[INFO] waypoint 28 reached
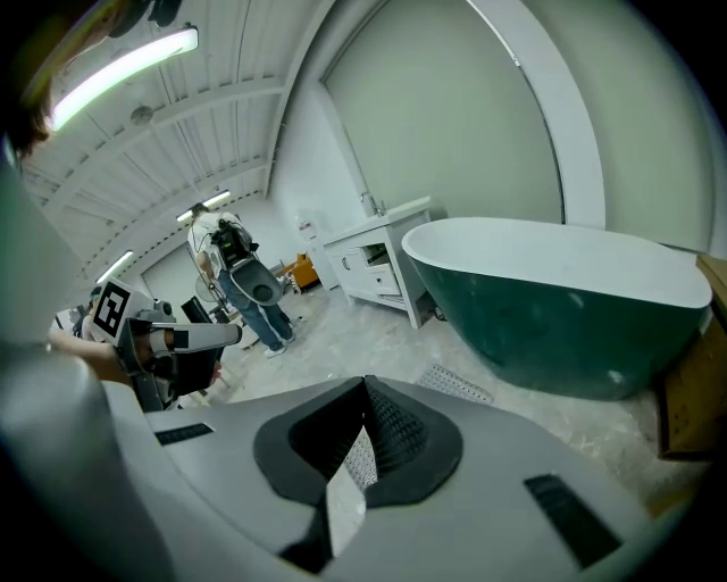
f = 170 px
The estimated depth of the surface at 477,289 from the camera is forty-three centimetres.
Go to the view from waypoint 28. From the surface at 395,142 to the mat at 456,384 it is one hundred seventy-three centimetres.
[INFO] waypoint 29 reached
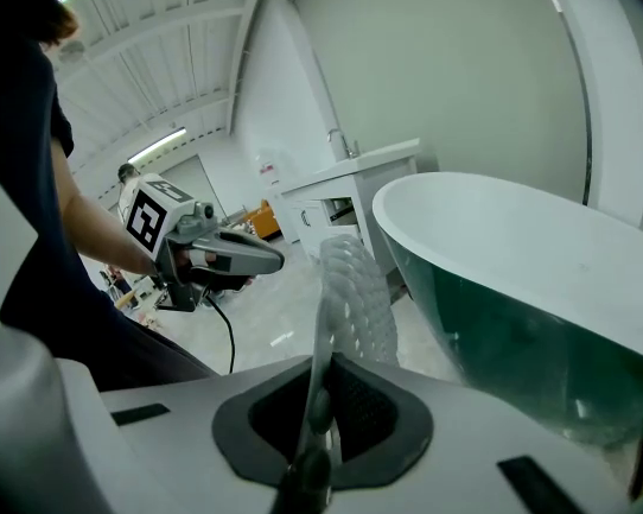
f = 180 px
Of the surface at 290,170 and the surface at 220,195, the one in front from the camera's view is the surface at 290,170.
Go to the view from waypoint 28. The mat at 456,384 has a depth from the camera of seventy-two centimetres.
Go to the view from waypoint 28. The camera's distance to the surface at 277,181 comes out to three hundred thirteen centimetres.
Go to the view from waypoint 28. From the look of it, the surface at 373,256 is one hundred thirty centimetres from the camera.
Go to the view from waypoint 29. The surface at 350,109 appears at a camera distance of one hundred fifteen centimetres.
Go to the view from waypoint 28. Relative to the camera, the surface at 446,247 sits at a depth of eighty-seven centimetres.
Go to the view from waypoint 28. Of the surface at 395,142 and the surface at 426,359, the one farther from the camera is the surface at 395,142.
